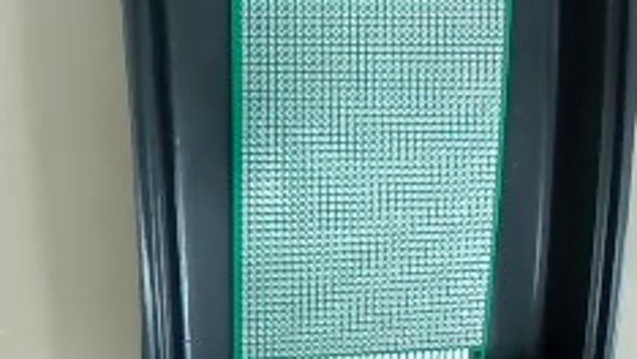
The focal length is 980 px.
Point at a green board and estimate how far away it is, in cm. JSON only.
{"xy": [371, 74], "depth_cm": 26.5}
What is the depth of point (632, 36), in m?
0.234
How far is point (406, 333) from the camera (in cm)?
29.2
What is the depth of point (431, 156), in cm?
27.3
